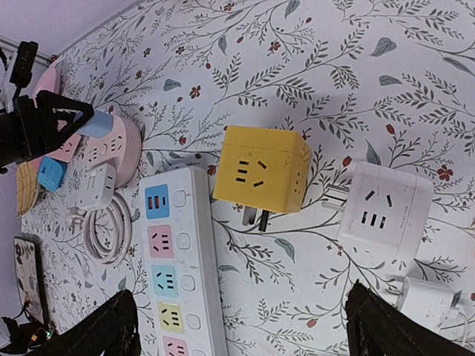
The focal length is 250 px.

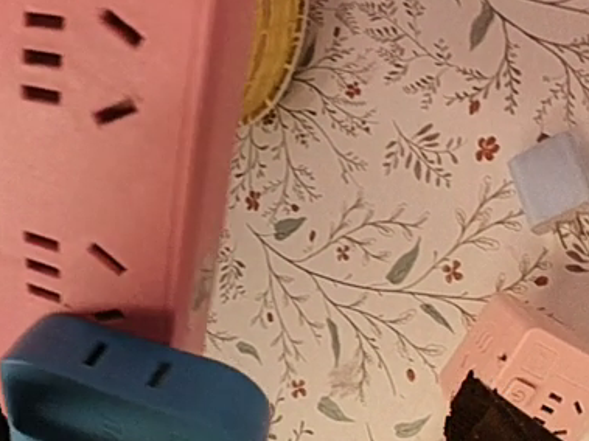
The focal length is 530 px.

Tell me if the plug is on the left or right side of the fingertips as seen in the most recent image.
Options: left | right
left
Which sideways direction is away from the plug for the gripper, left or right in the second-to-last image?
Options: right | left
left
